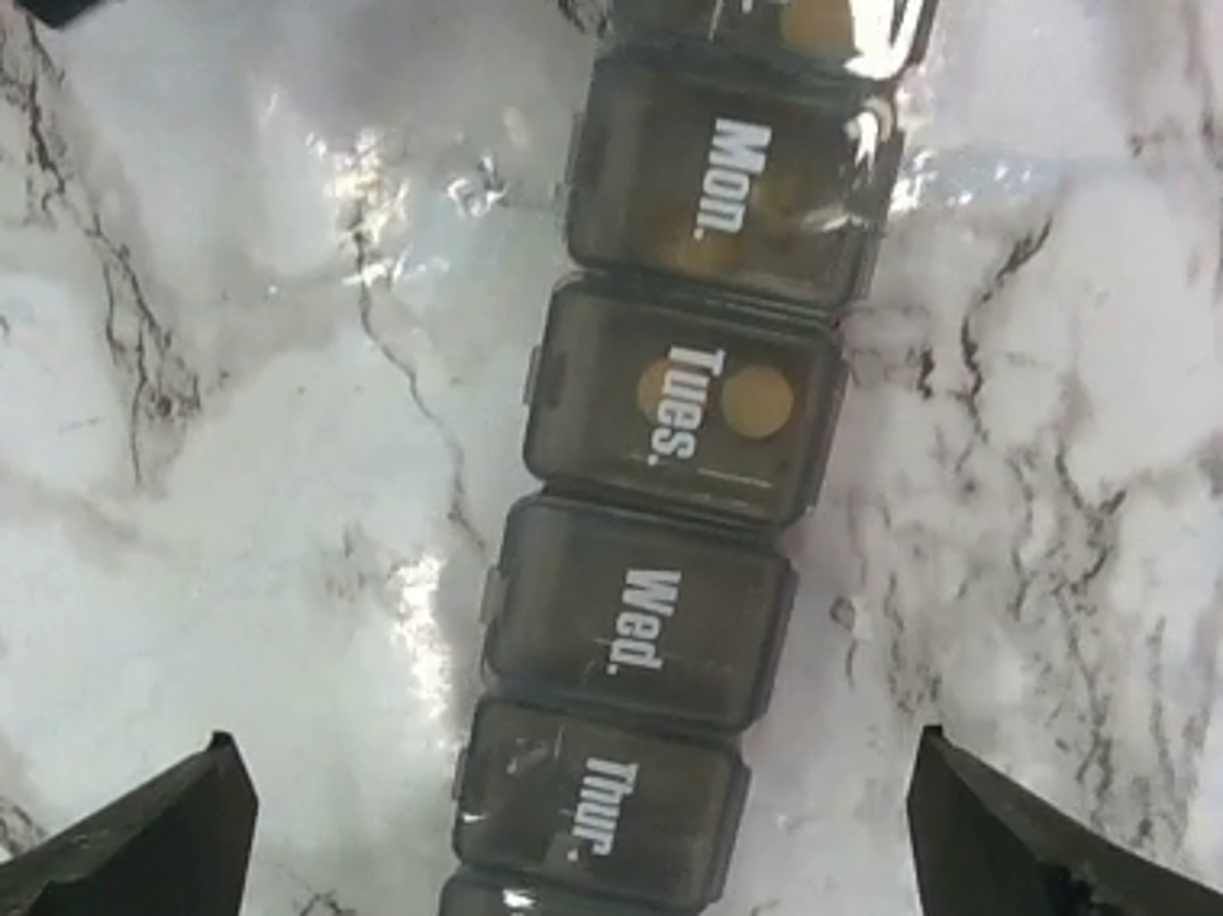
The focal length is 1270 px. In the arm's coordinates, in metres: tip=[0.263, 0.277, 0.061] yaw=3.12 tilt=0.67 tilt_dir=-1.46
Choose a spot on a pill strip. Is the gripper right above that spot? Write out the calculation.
Pill strip: at (627, 620)
Spot straight below the gripper: (603, 720)
Gap right in the picture ≈ 0.004 m
Gap up in the picture ≈ 0.014 m
Picture right, in the arm's axes = (cos(yaw), sin(yaw)) = (cos(3.12), sin(3.12)) = (-1.000, 0.022)
Picture up, in the arm's axes = (-sin(yaw), cos(yaw)) = (-0.022, -1.000)
Move = gap right * picture right + gap up * picture up = 0.004 * (-1.000, 0.022) + 0.014 * (-0.022, -1.000) = (-0.004, -0.014) m
New position = tip + move = (0.263, 0.277) + (-0.004, -0.014) = (0.259, 0.263) m
Length of the move = sqrt((-0.004)^2 + (-0.014)^2) = 0.015 m
Lined up (within 0.02 m)? 0.015 < 0.02, so yes
